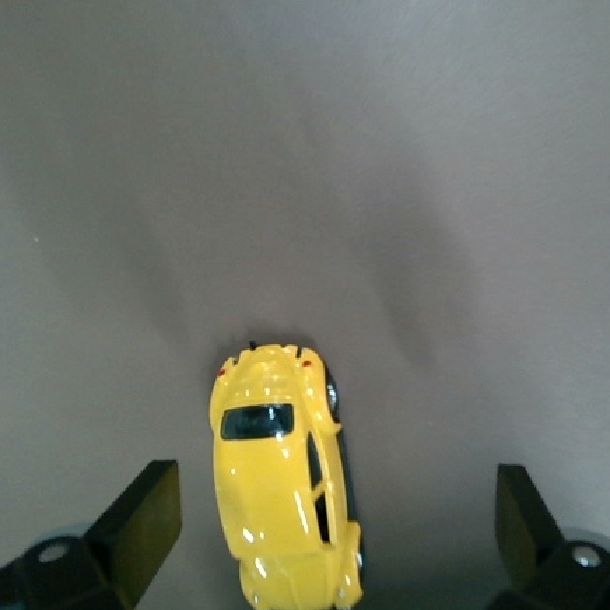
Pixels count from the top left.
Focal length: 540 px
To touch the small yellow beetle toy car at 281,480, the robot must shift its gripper 22 mm left, 11 mm down and 19 mm forward.
